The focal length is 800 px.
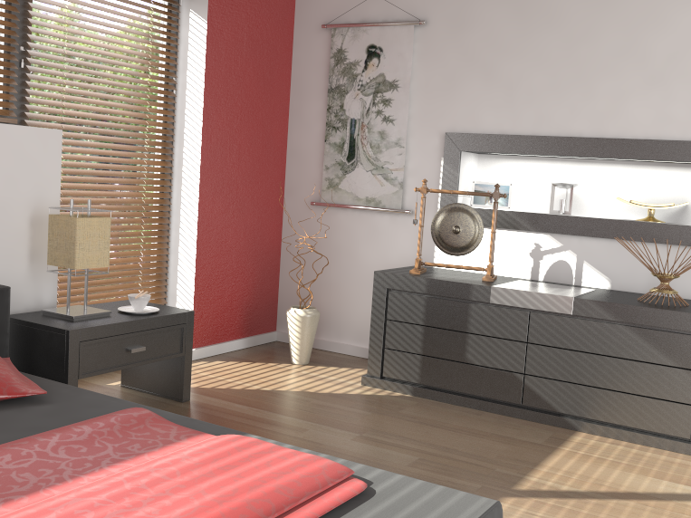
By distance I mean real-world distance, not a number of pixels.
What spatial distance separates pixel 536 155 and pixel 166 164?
2.03 m

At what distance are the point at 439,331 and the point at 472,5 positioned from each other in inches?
71.8

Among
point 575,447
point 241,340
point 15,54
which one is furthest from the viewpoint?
point 241,340

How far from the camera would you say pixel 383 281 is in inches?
163

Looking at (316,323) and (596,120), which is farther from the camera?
(316,323)

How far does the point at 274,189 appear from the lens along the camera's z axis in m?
5.04

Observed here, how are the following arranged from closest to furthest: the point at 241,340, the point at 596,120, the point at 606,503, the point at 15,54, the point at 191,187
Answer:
the point at 606,503 → the point at 15,54 → the point at 596,120 → the point at 191,187 → the point at 241,340

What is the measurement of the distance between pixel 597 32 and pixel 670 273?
4.19ft

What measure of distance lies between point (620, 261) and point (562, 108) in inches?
33.6

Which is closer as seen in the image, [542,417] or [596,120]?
[542,417]

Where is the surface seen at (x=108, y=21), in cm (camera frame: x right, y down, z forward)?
(-120, -120, 410)

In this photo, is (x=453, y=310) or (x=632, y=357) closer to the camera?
(x=632, y=357)

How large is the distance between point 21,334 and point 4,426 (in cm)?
103

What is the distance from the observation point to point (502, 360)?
3.83 metres

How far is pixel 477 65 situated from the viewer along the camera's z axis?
441cm

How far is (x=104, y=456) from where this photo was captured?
2048 millimetres

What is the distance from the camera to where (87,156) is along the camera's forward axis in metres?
4.02

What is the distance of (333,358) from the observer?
482 centimetres

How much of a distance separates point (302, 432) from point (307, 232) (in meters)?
1.89

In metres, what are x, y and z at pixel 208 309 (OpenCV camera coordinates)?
(-0.78, 0.29, 4.63)

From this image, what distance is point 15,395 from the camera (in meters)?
2.51

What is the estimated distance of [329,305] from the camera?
500 centimetres

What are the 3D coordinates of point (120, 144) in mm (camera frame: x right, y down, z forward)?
(-1179, -602, 4256)
